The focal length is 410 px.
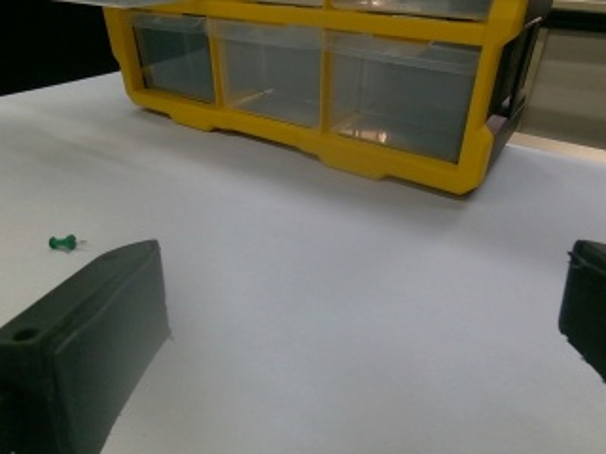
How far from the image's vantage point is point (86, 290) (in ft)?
0.23

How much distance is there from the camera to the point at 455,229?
267mm

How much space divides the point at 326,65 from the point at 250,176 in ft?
0.34

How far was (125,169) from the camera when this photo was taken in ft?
1.13

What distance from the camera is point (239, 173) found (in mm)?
338

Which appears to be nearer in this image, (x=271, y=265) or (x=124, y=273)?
(x=124, y=273)

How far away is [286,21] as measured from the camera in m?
0.32

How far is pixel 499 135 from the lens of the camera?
0.30 m

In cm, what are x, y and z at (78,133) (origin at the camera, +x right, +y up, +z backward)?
(-21.8, 9.2, -41.2)

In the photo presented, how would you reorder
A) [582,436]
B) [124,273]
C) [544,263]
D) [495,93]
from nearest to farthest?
[124,273] < [582,436] < [544,263] < [495,93]

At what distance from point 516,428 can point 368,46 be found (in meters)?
0.25

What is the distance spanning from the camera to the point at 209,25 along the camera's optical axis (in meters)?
0.36

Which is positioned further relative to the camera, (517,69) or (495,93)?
(517,69)

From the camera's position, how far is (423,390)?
6.60 inches

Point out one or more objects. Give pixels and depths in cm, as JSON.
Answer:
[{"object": "cabinet", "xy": [396, 167], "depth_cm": 30.9}, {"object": "pin", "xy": [63, 244], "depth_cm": 25.0}]

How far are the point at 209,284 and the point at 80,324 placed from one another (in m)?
0.16

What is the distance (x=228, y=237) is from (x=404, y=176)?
0.14 metres

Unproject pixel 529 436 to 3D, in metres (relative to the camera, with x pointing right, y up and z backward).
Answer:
(0.085, -0.079, -0.150)
